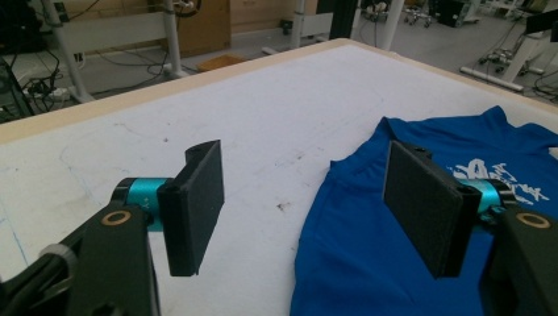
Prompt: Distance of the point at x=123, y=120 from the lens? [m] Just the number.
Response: 0.343

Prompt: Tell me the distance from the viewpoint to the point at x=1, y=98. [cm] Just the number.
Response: 122.2

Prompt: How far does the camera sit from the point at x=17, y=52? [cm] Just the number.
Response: 154.3

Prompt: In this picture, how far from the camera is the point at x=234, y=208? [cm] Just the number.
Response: 25.2

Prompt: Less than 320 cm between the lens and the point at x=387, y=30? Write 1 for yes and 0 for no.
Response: 1

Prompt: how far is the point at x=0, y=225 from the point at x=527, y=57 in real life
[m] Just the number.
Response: 3.078

